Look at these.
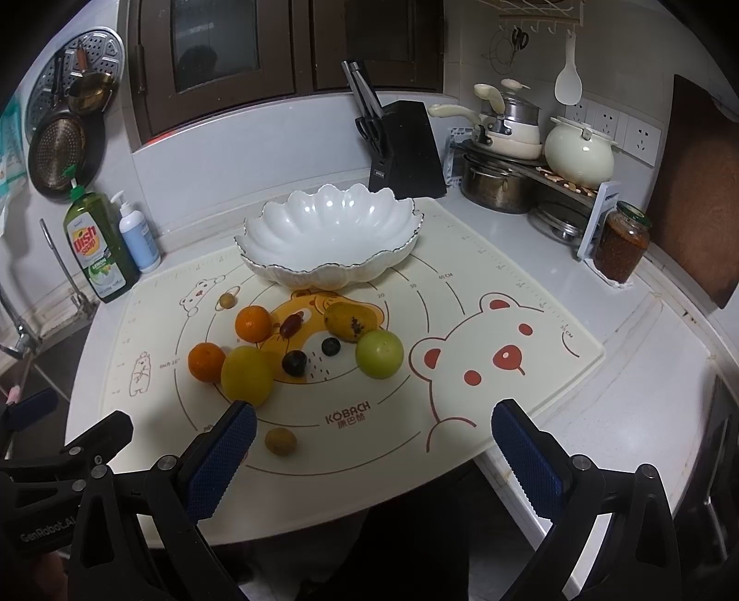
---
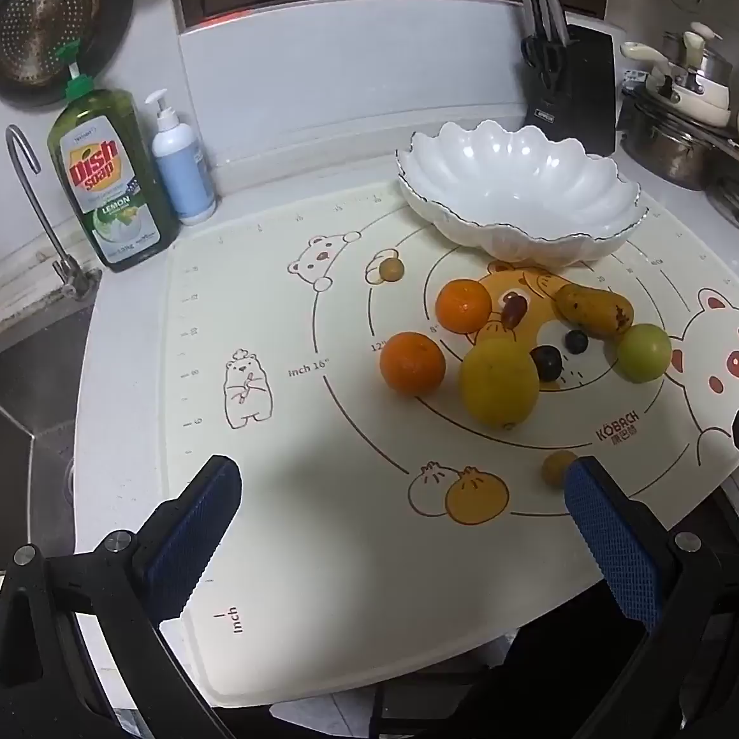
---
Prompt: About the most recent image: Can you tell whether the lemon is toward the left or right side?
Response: right

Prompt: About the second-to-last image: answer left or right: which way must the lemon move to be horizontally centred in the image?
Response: right

